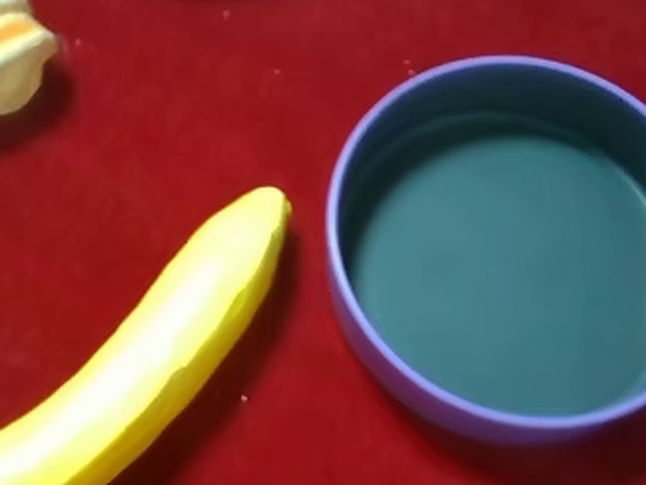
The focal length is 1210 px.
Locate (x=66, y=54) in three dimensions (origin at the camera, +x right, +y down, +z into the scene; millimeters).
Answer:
(-102, -74, 486)

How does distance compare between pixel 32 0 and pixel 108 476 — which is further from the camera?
pixel 32 0

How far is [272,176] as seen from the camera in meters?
0.474

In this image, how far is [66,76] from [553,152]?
0.196m

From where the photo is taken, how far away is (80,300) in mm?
445

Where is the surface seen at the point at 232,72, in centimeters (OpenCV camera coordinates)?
(-3.7, -6.8, 49.1)

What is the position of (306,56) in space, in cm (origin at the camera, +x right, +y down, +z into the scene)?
(-0.7, -7.6, 49.8)

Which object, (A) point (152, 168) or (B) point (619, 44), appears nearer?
(A) point (152, 168)

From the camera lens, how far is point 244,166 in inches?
18.68

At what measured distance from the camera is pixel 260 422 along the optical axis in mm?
434

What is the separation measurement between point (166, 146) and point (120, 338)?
9.7 centimetres

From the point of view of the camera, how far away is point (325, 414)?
0.437 metres

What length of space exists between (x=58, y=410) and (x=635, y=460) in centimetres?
20.7

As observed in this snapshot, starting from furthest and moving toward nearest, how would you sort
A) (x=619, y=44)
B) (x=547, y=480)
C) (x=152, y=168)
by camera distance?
1. (x=619, y=44)
2. (x=152, y=168)
3. (x=547, y=480)

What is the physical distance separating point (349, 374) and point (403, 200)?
0.074 metres

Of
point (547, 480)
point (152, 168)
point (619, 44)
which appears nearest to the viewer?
point (547, 480)

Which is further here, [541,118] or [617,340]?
[541,118]

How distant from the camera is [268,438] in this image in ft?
1.416

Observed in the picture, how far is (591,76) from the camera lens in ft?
1.519

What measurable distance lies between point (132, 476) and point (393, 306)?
0.114m

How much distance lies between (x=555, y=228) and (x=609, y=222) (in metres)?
0.022

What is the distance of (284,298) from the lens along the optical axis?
454 millimetres

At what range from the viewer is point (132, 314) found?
1.363ft
